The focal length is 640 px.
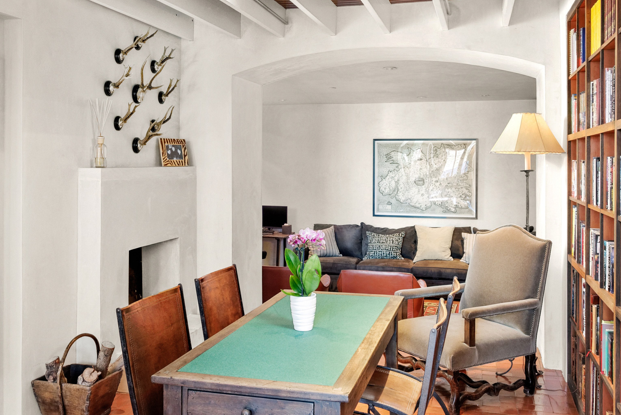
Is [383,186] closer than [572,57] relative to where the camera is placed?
No

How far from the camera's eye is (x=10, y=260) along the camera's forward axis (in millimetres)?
3548

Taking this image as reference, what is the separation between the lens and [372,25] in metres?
4.79

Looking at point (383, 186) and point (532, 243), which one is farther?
point (383, 186)

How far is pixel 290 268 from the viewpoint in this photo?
2.62 meters

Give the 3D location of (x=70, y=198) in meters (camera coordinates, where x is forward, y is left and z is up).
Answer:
(3.90, 1.47, 0.06)

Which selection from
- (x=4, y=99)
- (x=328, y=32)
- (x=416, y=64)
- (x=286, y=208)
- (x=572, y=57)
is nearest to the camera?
(x=4, y=99)

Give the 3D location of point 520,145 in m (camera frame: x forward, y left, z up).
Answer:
(4.22, -1.39, 0.42)

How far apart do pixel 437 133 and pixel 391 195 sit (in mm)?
1124

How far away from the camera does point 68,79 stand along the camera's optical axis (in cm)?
386

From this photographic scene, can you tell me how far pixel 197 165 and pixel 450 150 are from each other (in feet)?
16.2

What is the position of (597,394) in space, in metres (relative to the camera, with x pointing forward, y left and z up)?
(3.26, -1.44, -0.93)

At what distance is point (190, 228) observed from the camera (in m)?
5.17

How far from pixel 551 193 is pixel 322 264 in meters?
4.15

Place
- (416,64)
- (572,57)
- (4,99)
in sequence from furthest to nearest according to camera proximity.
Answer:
(416,64)
(572,57)
(4,99)

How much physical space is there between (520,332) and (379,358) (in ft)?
5.88

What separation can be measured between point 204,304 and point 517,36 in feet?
10.4

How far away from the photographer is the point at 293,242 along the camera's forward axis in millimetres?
2726

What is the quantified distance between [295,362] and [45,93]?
2.40m

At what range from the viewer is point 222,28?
4.84 m

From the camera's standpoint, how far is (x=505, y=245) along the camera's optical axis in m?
4.18

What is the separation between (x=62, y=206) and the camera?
3827 millimetres

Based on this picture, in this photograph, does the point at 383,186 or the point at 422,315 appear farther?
the point at 383,186
